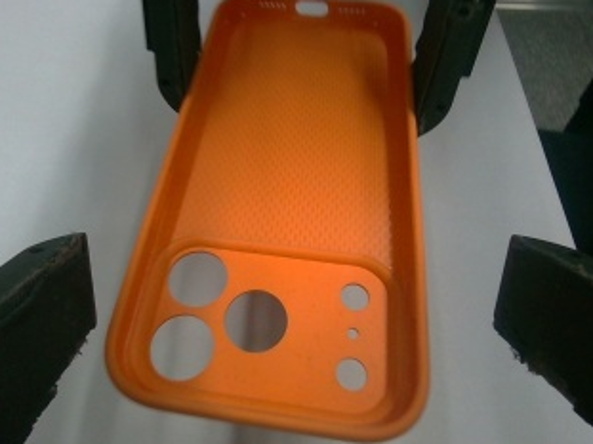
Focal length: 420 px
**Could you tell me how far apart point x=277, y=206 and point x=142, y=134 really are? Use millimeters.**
Taking depth into account, point x=277, y=206 and point x=142, y=134 are 121 mm apart.

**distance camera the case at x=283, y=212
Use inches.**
From the viewpoint of this photo, the case at x=283, y=212 is 4.9 in away.

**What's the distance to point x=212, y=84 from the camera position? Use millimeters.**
Looking through the camera, point x=212, y=84 is about 148 mm away.

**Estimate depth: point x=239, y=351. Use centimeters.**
The distance from the camera to point x=239, y=351 is 10.1 cm.

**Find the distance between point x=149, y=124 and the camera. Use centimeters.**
From the viewpoint of this photo, point x=149, y=124 is 21.2 cm away.

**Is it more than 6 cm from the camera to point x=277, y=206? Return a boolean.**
True

